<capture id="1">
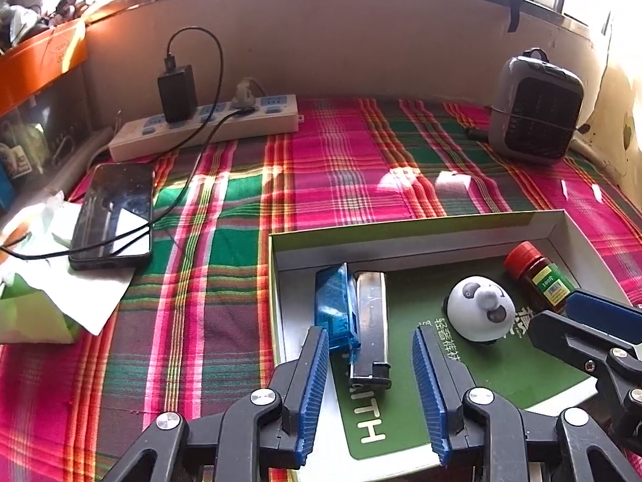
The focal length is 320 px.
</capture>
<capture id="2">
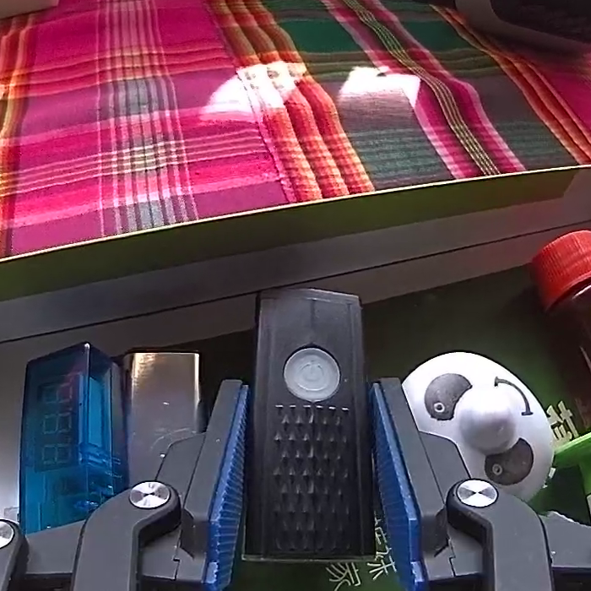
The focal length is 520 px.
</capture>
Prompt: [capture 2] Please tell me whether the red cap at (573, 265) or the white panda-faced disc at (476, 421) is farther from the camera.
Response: The red cap

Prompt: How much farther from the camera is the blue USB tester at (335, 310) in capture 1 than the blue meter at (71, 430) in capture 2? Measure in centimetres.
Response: 7.6cm

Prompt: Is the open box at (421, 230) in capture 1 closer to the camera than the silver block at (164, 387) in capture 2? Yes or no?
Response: No

